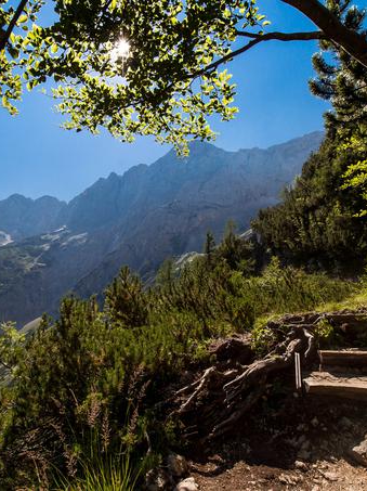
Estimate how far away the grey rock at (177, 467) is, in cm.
356.7
